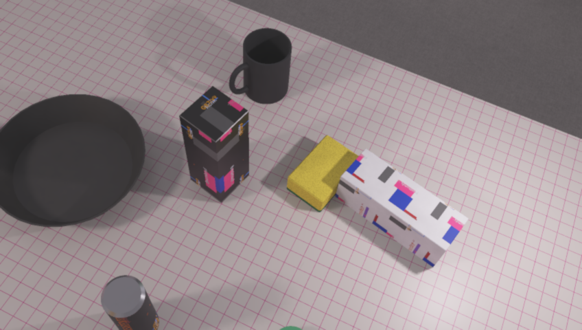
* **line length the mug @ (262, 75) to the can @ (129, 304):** 43.5 centimetres
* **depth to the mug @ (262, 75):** 95.3 centimetres
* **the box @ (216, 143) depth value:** 76.5 centimetres
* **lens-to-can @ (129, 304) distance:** 69.3 centimetres
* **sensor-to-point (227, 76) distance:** 104.6 centimetres
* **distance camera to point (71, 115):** 96.5 centimetres
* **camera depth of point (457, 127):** 102.1 centimetres
